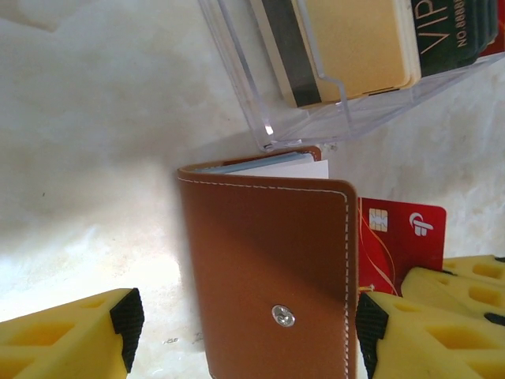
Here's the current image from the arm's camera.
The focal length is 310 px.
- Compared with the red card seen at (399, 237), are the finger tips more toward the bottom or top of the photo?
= bottom
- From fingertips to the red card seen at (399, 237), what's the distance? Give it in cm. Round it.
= 9
